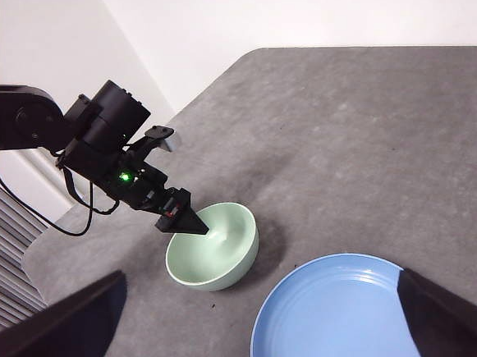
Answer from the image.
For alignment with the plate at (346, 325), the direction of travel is right.
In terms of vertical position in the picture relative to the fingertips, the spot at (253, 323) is further down.
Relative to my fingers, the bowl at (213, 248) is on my left.
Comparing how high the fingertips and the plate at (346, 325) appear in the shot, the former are higher.
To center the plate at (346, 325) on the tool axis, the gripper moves 9.1 cm to the right and 21.0 cm down.
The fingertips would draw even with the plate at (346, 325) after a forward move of 22.1 cm.
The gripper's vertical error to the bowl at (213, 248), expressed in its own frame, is 20.8 cm down.
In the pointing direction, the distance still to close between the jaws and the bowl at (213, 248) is 38.5 cm.
